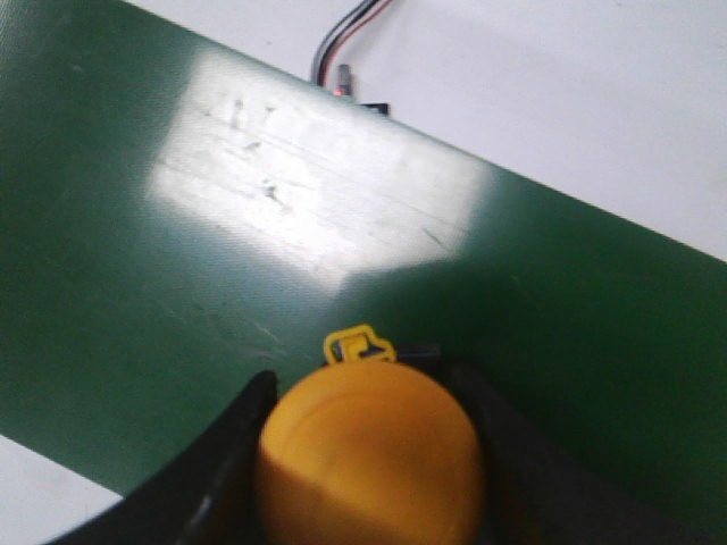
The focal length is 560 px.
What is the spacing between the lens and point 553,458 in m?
0.080

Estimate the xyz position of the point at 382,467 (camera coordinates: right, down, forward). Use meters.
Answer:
(0.004, 0.032, 0.086)

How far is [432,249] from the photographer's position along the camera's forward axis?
0.592 feet

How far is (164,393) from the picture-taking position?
184mm

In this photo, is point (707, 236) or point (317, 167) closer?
point (317, 167)

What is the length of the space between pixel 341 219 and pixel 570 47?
146mm

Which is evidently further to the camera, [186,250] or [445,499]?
[186,250]

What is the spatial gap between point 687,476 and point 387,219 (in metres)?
0.121

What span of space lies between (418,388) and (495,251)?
93 mm

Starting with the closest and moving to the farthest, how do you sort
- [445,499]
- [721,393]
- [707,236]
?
[445,499] < [721,393] < [707,236]

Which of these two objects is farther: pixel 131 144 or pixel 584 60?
pixel 584 60

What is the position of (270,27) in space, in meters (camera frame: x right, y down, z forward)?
(-0.040, -0.105, 0.256)

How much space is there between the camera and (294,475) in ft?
0.284

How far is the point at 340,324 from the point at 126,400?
75 mm

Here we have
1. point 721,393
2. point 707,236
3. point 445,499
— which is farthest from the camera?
point 707,236

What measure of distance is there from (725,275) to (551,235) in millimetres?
53

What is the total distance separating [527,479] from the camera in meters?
0.075

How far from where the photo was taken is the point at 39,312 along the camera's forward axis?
0.618ft

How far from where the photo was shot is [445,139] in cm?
25.3

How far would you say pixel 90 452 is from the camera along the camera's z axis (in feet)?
0.606

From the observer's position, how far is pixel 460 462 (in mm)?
89

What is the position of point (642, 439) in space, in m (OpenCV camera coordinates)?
(0.087, 0.056, 0.174)

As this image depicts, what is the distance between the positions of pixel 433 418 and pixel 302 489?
0.077 feet
